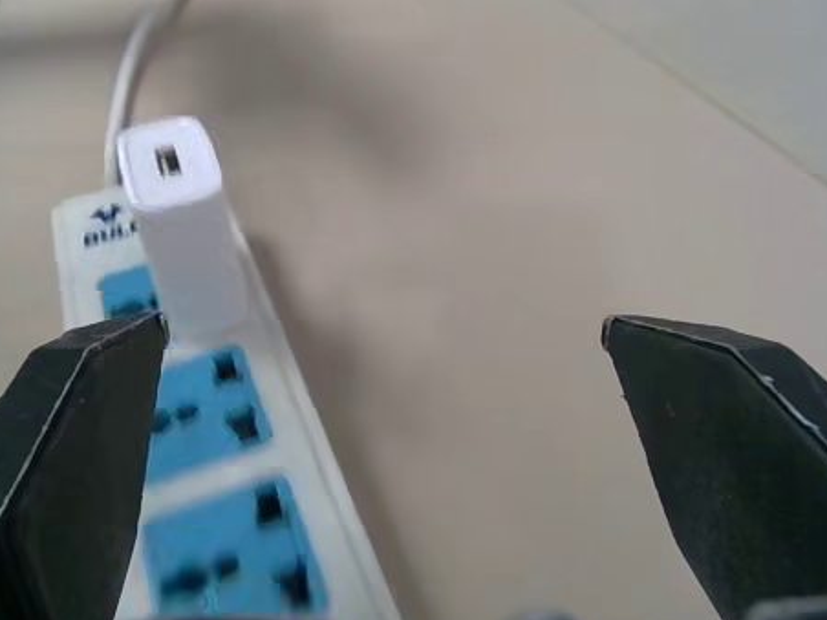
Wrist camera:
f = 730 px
- Which side of the photo is the white charger not on, left or right?
- Right
- Moving sideways, through which edge could the power strip leave the frame after the shorter trip: right or left?
- Left
